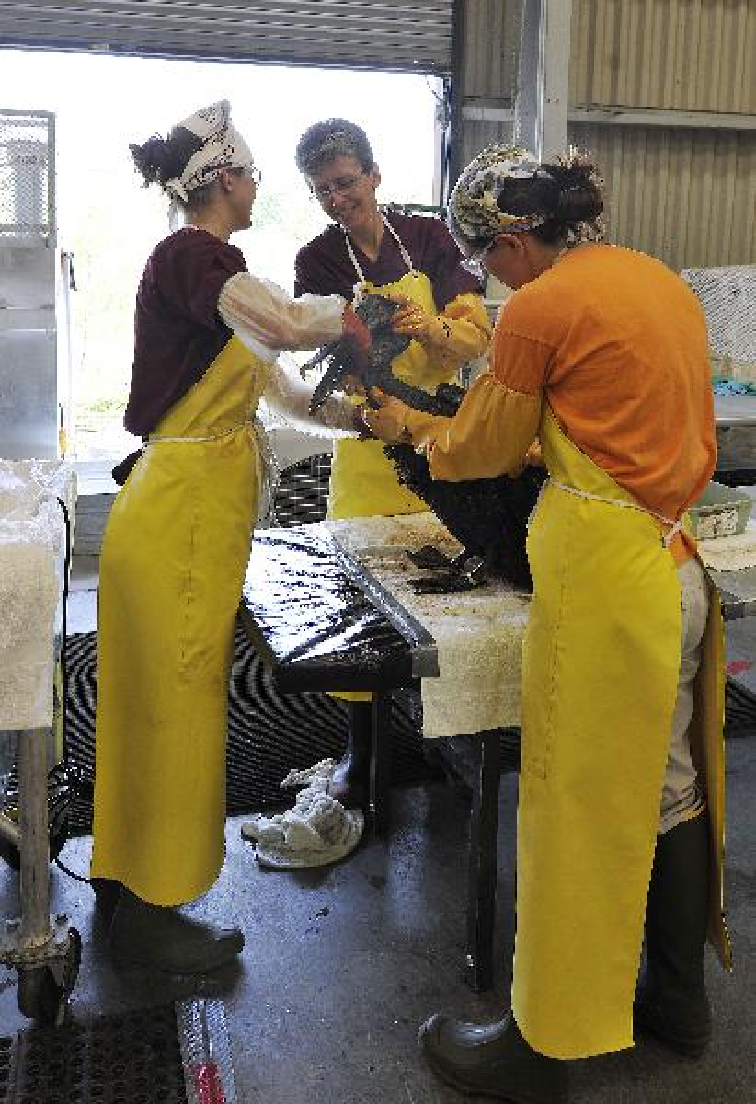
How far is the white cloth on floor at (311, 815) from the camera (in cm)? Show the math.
Edge pixels: (260, 865), (361, 811)
True size: about 30.2 cm
Apparent size = sqrt((361 - 260)^2 + (865 - 811)^2) = 115 px
Focal length: about 1070 px
Depth = focal length * true size / apparent size = 1070 * 30.2 / 115 = 281.0 cm
